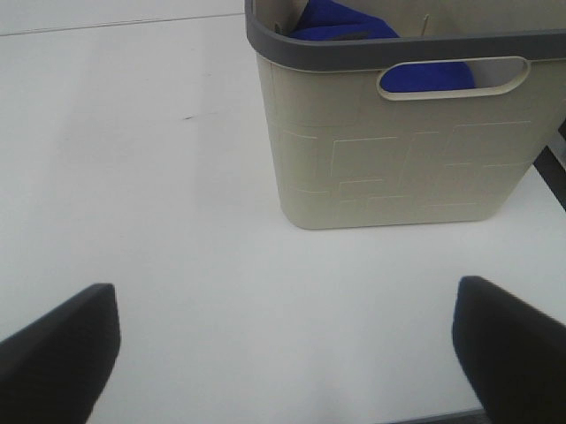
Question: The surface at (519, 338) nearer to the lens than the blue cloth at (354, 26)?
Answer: Yes

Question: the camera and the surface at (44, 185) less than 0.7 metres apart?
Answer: Yes

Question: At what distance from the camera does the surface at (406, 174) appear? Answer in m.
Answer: Roughly 0.356 metres from the viewpoint.

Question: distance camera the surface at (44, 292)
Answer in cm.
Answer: Approximately 39.5 centimetres.

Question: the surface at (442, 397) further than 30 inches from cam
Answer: No

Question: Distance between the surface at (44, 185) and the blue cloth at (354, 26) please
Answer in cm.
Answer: Around 41.6 centimetres, point to point.

